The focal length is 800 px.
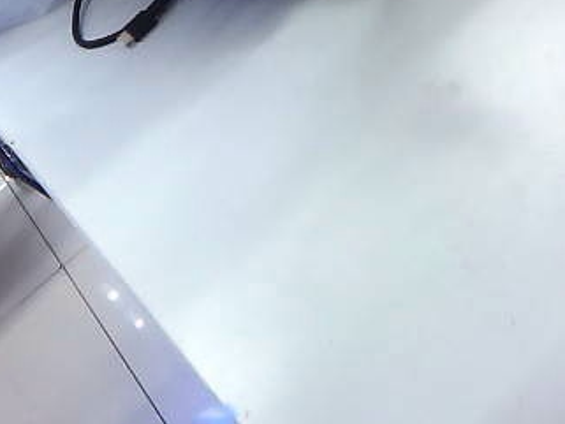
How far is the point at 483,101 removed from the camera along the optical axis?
0.314 meters

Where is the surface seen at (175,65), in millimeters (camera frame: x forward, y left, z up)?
(419, 57, 78)

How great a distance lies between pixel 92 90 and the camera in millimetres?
439

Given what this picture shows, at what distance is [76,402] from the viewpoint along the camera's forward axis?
1.246m

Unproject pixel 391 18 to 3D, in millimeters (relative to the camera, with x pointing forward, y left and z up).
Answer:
(367, -51, 90)

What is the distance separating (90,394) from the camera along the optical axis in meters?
1.244

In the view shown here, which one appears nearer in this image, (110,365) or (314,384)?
(314,384)

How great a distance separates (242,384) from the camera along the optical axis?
0.935 ft

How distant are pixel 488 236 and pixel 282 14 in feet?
0.600

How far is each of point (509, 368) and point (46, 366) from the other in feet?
3.860

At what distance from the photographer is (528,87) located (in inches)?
12.16

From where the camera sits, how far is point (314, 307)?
0.291m

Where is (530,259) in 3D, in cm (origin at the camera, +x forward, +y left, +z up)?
(26.6, -8.0, -1.5)

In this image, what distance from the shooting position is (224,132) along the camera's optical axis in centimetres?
36.9

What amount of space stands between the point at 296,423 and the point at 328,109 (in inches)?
5.47

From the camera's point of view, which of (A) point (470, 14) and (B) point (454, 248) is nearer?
(B) point (454, 248)

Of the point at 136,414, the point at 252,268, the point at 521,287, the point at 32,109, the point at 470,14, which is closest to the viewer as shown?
the point at 521,287

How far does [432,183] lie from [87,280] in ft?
3.839

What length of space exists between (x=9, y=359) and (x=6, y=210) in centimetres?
37.4

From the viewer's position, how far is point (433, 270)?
279 millimetres

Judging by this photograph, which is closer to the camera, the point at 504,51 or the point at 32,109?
the point at 504,51

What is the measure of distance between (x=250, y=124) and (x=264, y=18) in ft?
0.250

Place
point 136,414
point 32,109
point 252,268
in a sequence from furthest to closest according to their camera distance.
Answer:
point 136,414 > point 32,109 > point 252,268
